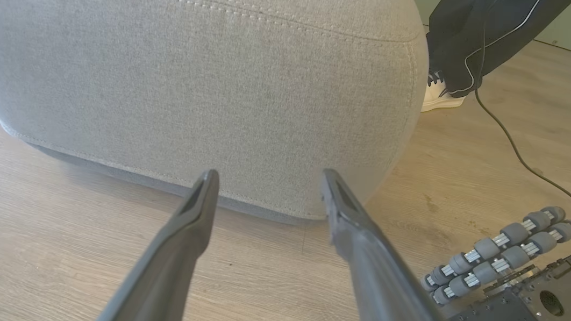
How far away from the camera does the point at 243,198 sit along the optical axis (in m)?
0.337

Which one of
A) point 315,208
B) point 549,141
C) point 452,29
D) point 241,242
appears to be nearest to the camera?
point 315,208

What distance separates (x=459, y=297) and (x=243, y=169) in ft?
0.950

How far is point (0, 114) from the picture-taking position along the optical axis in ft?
1.041

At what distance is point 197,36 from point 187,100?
0.196 ft

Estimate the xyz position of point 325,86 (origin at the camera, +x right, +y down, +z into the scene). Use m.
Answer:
(0.033, -0.061, 0.219)

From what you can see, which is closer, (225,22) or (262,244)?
(225,22)

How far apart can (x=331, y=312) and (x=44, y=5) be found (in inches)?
18.85

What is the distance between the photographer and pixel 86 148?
327 mm

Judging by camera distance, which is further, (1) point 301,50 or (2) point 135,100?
(2) point 135,100

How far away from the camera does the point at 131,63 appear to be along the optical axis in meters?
0.229

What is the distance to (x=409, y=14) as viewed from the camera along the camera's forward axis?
244 millimetres

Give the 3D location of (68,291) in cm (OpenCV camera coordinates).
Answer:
(-28.7, 17.4, 33.7)

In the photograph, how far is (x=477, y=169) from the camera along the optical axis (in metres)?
0.650

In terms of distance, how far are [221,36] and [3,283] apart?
0.433 meters

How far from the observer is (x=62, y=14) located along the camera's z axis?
214 millimetres

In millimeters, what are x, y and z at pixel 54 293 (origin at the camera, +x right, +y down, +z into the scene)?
(-303, 175, 332)

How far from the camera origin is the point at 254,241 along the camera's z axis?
1.405ft

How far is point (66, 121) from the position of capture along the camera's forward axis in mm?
295

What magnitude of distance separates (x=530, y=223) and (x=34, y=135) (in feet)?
2.013

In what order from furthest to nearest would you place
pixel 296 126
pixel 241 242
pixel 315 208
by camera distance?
pixel 241 242 > pixel 315 208 > pixel 296 126

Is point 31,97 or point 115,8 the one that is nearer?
point 115,8
